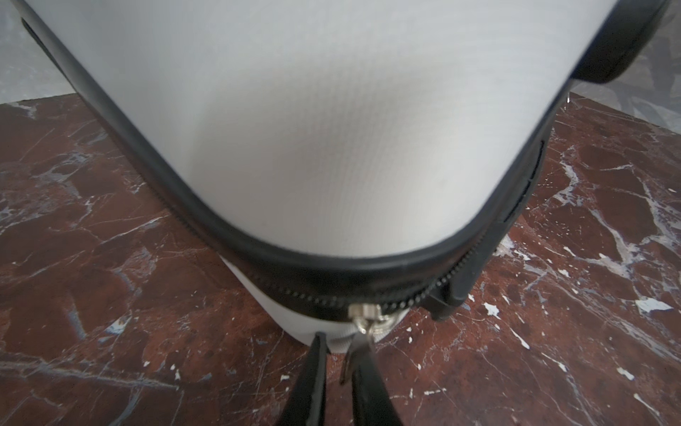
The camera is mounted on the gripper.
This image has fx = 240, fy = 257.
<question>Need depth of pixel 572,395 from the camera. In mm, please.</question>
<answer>The camera is separated from pixel 572,395 by 145 mm.</answer>
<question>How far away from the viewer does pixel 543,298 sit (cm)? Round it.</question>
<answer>The camera sees pixel 543,298 at a depth of 18 cm.</answer>
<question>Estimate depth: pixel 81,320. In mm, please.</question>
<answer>Seen from the camera, pixel 81,320 lies at a depth of 151 mm.</answer>
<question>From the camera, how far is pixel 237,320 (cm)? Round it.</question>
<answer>Pixel 237,320 is at a depth of 16 cm.</answer>
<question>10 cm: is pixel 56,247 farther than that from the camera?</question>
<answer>yes</answer>
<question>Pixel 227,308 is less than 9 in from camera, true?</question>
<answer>yes</answer>
